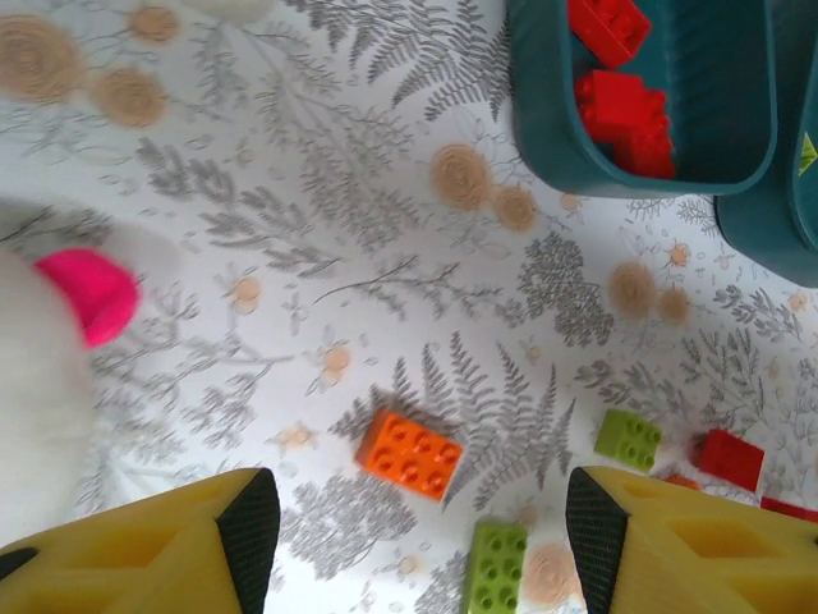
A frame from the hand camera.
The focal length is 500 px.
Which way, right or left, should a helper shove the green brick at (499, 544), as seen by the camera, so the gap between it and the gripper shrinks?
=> Left
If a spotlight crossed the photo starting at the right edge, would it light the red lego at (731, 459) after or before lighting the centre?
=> Before
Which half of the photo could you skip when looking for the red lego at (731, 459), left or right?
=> Left
